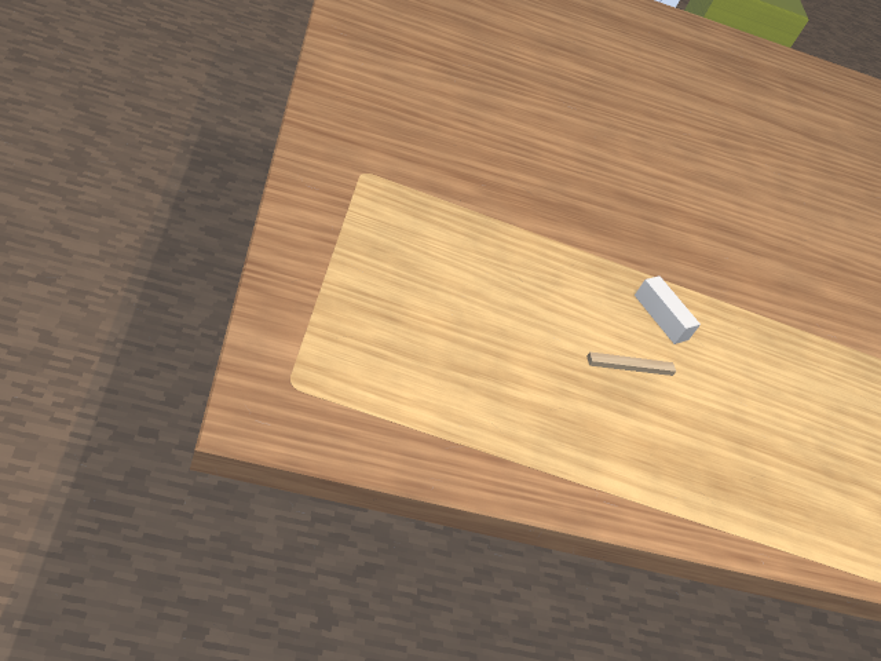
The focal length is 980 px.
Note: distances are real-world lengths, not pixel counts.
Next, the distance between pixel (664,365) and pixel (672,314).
Roughly 2.3 inches

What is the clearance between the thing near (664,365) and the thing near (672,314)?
Roughly 1.3 inches

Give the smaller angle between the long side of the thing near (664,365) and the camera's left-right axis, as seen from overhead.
Roughly 8°

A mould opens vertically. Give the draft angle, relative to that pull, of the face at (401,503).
Roughly 1°

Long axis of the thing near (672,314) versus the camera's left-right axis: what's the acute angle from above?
Roughly 59°

